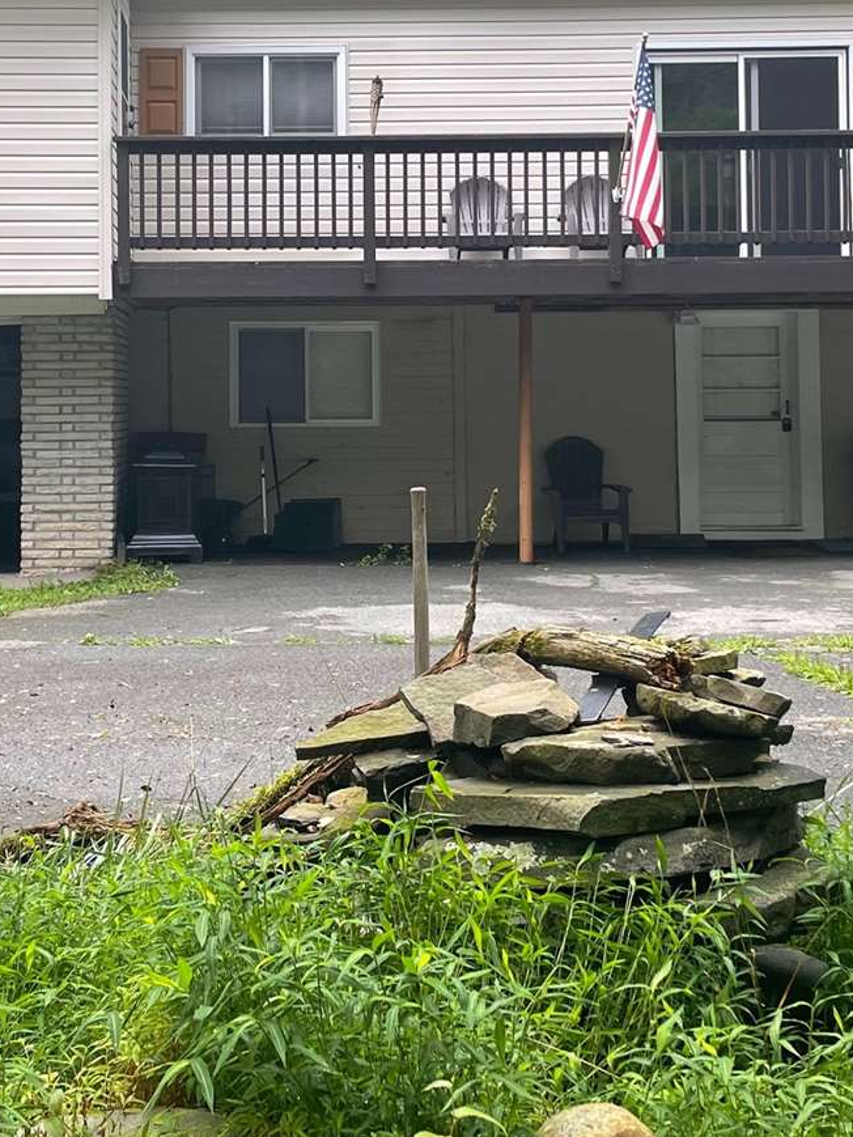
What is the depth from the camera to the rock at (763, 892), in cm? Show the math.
Edge pixels: (725, 926), (832, 875)
Real size across the line of sight ≈ 26.1 cm
Size in pixels = √((832 - 725)² + (926 - 875)²) = 119 px
Focal length ≈ 1580 px
Distance = focal length × real size / size in pixels = 1580 × 26.1 / 119 = 346.5 cm
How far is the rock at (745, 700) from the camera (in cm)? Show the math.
Edge pixels: (689, 678), (790, 709)
Real size across the line of sight ≈ 24.6 cm
Size in pixels = √((790 - 689)² + (709 - 678)²) = 106 px
Distance = focal length × real size / size in pixels = 1580 × 24.6 / 106 = 366.7 cm
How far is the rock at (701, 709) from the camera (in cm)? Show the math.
Edge pixels: (634, 703), (788, 734)
Real size across the line of sight ≈ 35.1 cm
Size in pixels = √((788 - 634)² + (734 - 703)²) = 157 px
Distance = focal length × real size / size in pixels = 1580 × 35.1 / 157 = 353.2 cm
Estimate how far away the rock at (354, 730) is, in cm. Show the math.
Edge pixels: (296, 744), (428, 728)
Real size across the line of sight ≈ 33.7 cm
Size in pixels = √((428 - 296)² + (744 - 728)²) = 133 px
Distance = focal length × real size / size in pixels = 1580 × 33.7 / 133 = 400.3 cm
